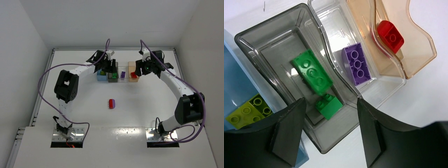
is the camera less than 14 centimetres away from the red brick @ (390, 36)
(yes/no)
No
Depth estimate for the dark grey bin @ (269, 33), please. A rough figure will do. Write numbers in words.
Seventeen centimetres
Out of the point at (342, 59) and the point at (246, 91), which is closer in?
The point at (246, 91)
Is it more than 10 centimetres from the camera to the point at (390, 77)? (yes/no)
Yes
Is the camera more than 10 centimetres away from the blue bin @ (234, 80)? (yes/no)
Yes
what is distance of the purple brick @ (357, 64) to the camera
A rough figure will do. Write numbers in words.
Twenty-three centimetres
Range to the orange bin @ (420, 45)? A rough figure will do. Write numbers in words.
Twenty-four centimetres
